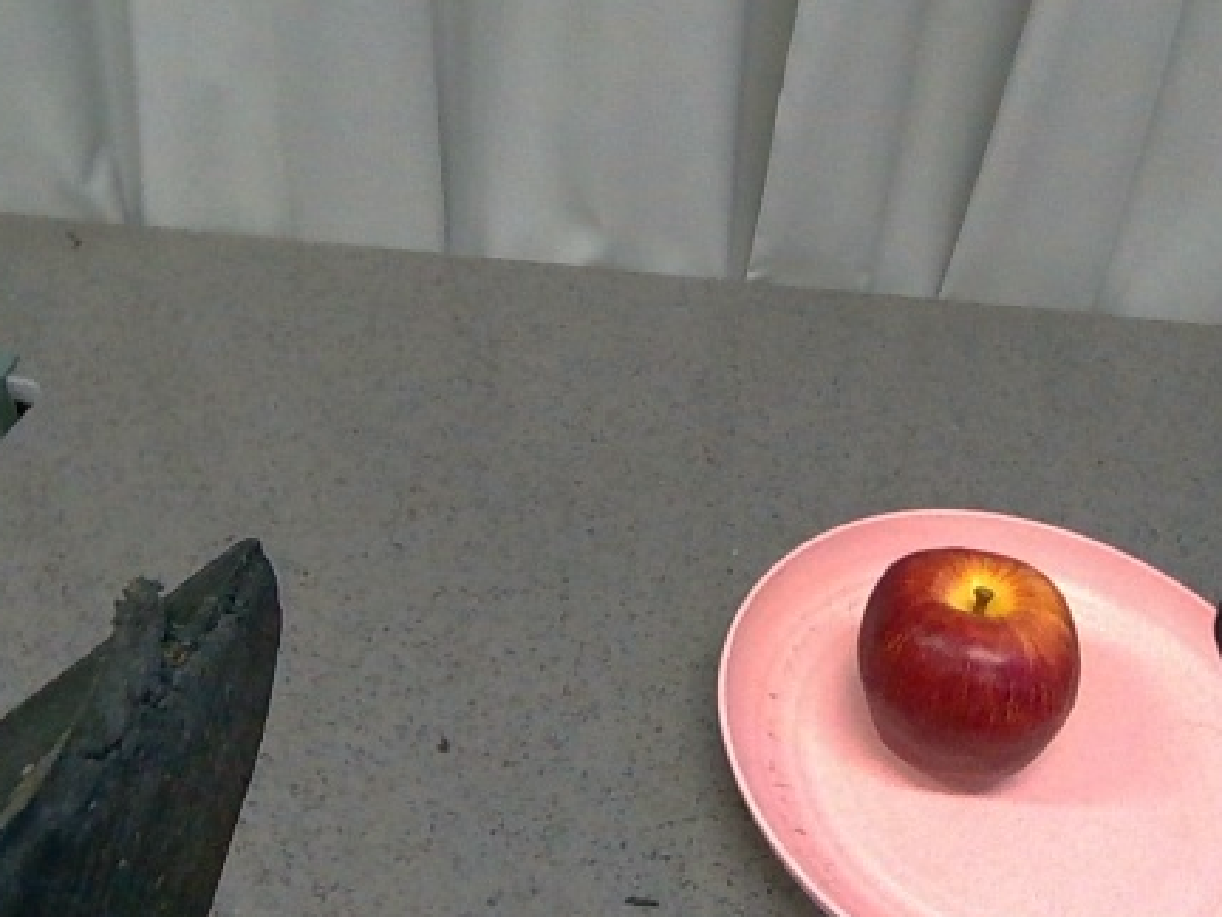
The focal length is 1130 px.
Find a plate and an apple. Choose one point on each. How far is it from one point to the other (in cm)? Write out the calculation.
Plate: at (1104, 895), depth: about 38.2 cm
Apple: at (966, 641), depth: about 38.3 cm
Offset in the image plane: about 9.9 cm
Depth offset = 38.3 - 38.2 = 0.1 cm
Distance = sqrt(offset in the image plane^2 + depth offset^2) = sqrt(9.9^2 + 0.1^2) = 9.9 cm
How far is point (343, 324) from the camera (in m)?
0.674
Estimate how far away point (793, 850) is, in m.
0.374
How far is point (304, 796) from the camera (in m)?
0.401
